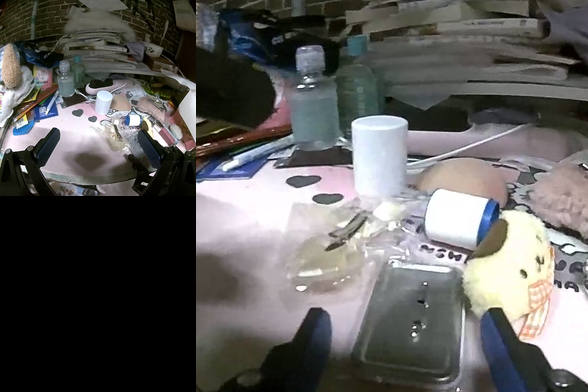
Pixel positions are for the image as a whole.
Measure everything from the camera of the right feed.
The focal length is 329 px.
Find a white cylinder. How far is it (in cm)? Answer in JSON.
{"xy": [379, 157], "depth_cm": 21.7}
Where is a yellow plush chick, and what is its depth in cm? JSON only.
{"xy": [515, 273], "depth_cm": 12.1}
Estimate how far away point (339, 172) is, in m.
0.272
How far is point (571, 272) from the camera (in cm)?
16.2
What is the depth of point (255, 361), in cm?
11.3
